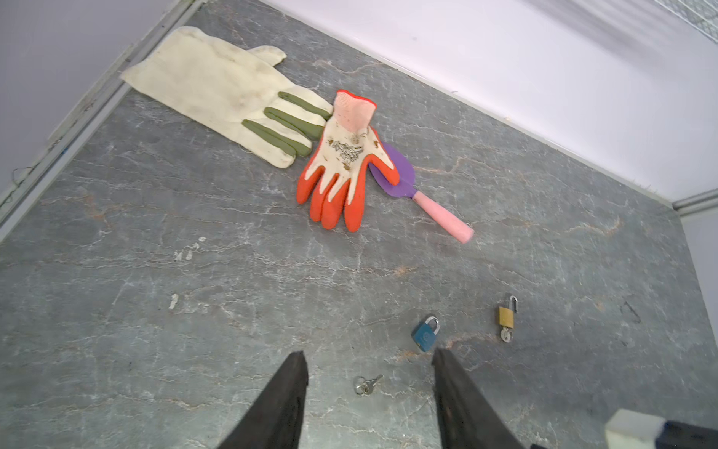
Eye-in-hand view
At what distance from the camera does the trowel seen at column 443, row 218 appear? Round it.
Answer:
0.38 m.
At what distance from the camera does the surface at column 221, row 439 appear? Round it.
Answer:
0.26 m.
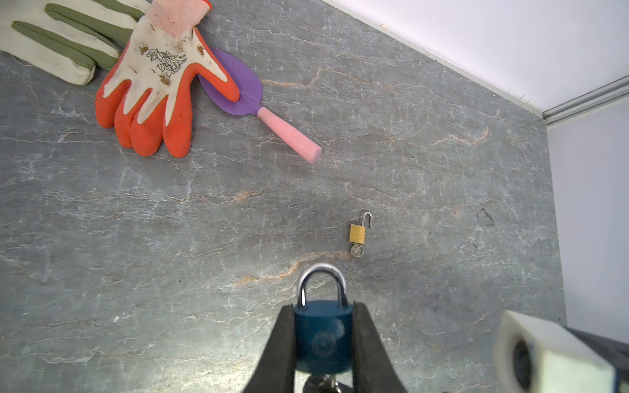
At what distance from the camera does the surface at column 279, row 211 appear? Round it.
Answer:
0.31 m.
At what distance from the camera does the orange-and-white glove seen at column 153, row 85 appear? Round it.
Answer:
0.26 m.
